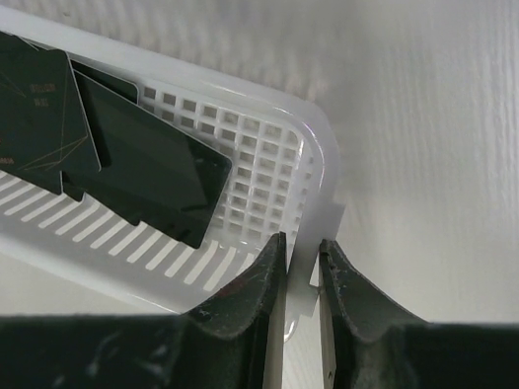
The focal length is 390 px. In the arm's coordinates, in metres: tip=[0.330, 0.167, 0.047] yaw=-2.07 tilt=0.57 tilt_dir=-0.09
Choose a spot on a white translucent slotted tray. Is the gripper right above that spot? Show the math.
White translucent slotted tray: at (276, 136)
Where the gripper would land: (323, 207)
Offset right in the picture ≈ -0.023 m
Offset up in the picture ≈ 0.031 m
Picture right, in the arm's axes = (cos(yaw), sin(yaw)) = (cos(-2.07), sin(-2.07)) = (-0.479, -0.878)
Picture up, in the arm's axes = (-sin(yaw), cos(yaw)) = (0.878, -0.479)
Move = offset right · picture right + offset up · picture up = -0.023 · (-0.479, -0.878) + 0.031 · (0.878, -0.479) = (0.038, 0.005) m
Goal = tip + move = (0.330, 0.167) + (0.038, 0.005) = (0.368, 0.172) m
Length of the move = √(0.038² + 0.005²) = 0.038 m
Lined up (within 0.02 m)? 0.038 ≥ 0.02, so no
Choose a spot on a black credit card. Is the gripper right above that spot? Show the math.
Black credit card: at (164, 180)
Where the gripper would land: (323, 207)
Offset right in the picture ≈ -0.076 m
Offset up in the picture ≈ 0.010 m
Picture right, in the arm's axes = (cos(yaw), sin(yaw)) = (cos(-2.07), sin(-2.07)) = (-0.479, -0.878)
Picture up, in the arm's axes = (-sin(yaw), cos(yaw)) = (0.878, -0.479)
Move = offset right · picture right + offset up · picture up = -0.076 · (-0.479, -0.878) + 0.010 · (0.878, -0.479) = (0.045, 0.062) m
Goal = tip + move = (0.330, 0.167) + (0.045, 0.062) = (0.375, 0.229) m
Length of the move = √(0.045² + 0.062²) = 0.077 m
Lined up (within 0.02 m)? 0.077 ≥ 0.02, so no
